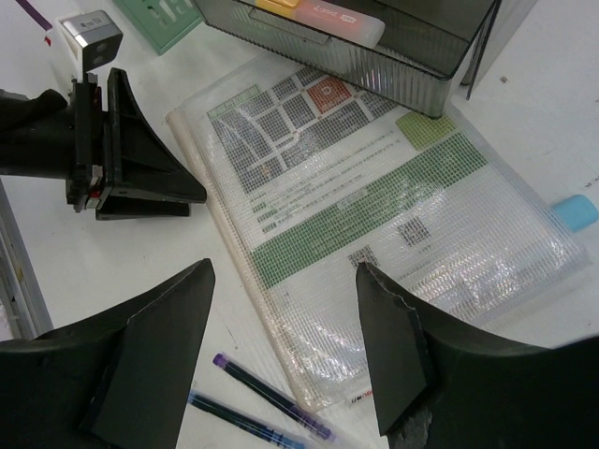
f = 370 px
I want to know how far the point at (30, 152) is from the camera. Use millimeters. Roughly 253 millimeters.
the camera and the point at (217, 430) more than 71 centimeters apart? no
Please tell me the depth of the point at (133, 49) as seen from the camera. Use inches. I'd estimate 17.0 inches.
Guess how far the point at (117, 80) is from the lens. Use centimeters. Roughly 28.0 centimeters from the viewpoint.
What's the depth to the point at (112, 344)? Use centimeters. I'd say 7.2 centimeters.
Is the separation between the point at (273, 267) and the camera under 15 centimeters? no
